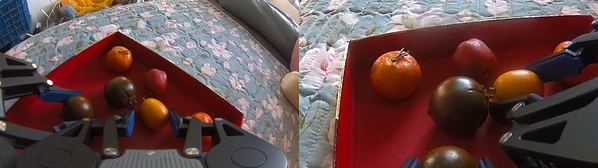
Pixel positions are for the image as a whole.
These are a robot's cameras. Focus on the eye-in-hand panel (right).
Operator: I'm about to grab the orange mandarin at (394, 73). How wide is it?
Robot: 3.8 centimetres
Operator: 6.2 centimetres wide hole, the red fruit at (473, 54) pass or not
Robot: yes
